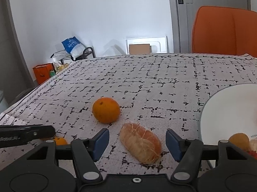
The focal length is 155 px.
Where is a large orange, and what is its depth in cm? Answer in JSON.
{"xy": [106, 110], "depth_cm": 22.0}
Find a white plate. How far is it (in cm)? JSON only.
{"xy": [236, 101], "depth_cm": 19.0}
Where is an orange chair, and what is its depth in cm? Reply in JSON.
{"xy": [234, 33], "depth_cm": 58.3}
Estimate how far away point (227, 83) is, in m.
0.272
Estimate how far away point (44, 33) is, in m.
1.905
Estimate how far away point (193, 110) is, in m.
0.228
